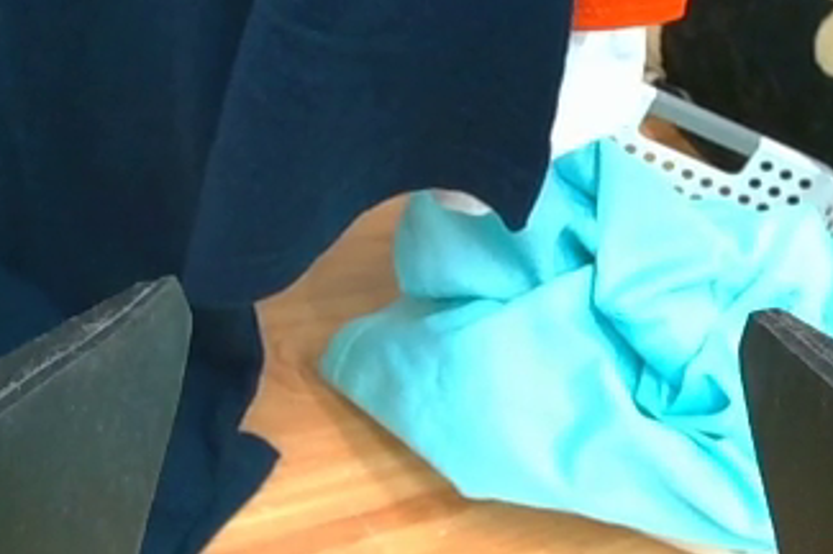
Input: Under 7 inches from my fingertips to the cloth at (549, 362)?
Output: no
